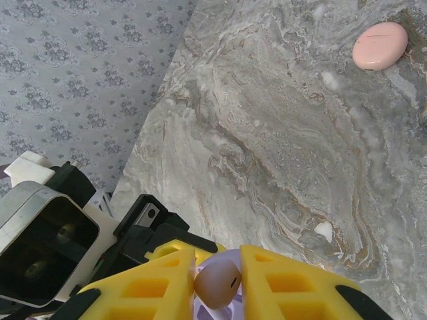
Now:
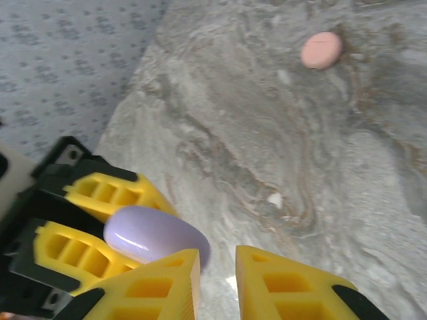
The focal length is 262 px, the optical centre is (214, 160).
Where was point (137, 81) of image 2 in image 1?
[166, 88]
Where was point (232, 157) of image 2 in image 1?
[270, 175]
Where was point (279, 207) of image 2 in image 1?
[330, 239]
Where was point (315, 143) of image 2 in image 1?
[375, 163]
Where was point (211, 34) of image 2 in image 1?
[242, 33]
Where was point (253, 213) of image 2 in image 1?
[297, 244]
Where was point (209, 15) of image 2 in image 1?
[239, 13]
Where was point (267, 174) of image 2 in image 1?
[313, 198]
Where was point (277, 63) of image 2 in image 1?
[321, 64]
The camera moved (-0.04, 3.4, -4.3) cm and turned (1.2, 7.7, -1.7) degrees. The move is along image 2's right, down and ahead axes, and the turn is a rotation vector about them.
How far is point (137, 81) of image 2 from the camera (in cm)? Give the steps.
Match in image 1: (166, 88)
Lens distortion: small
Corrected for the turn = (166, 88) rotated by (-1.2, -7.7, 1.7) degrees = (131, 90)
Disparity in y = 90 − 81 = 9 px, too small to triangulate
Estimated depth ≈ 65.5 cm
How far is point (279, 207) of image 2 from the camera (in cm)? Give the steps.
Match in image 1: (330, 239)
Lens distortion: small
Corrected for the turn = (330, 239) rotated by (-1.2, -7.7, 1.7) degrees = (288, 244)
Disparity in y = 244 − 207 = 37 px
Pixels from centre = 244 − 160 = 84 px
Depth = (focal length × move down − pixels from centre × move ahead) ÷ disparity = (262 × 3.4 − 84 × (-4.3)) ÷ 37 = (890.8 − (-361.2)) ÷ 37 = 1252 ÷ 37 = 33.8 cm
